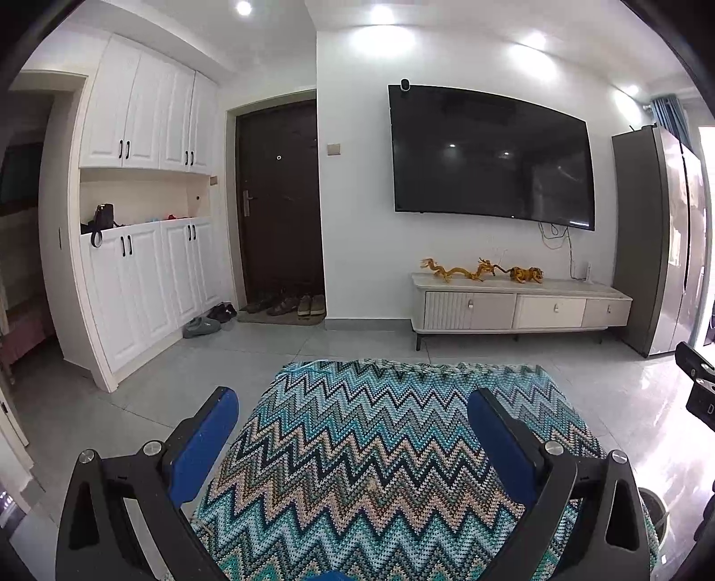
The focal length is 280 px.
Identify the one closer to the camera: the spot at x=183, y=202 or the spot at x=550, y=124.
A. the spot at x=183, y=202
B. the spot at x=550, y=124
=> B
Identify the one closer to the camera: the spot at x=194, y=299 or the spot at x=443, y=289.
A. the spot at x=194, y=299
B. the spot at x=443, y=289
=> B
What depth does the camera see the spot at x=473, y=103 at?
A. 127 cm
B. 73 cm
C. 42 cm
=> A
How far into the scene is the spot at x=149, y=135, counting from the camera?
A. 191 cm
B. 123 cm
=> B
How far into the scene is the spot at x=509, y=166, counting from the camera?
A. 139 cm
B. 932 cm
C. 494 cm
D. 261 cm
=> A
